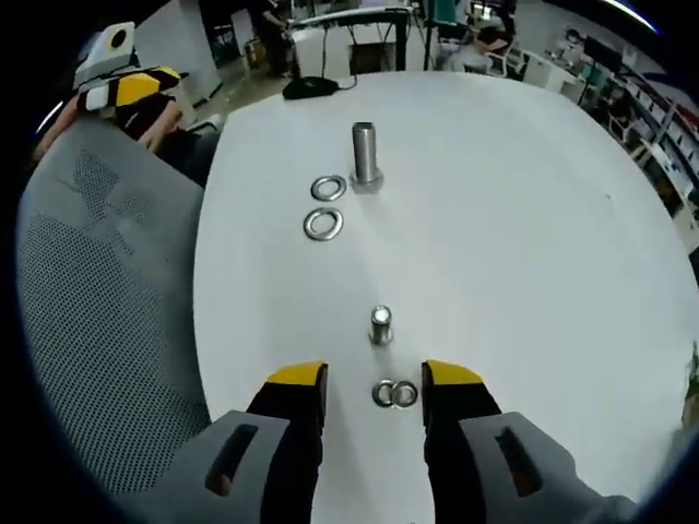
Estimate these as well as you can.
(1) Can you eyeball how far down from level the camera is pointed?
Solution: 62°
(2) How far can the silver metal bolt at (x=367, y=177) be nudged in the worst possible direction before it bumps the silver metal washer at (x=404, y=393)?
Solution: 0.16 m
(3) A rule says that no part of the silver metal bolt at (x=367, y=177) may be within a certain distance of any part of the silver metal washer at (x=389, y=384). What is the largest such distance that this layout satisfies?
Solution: 0.16 m
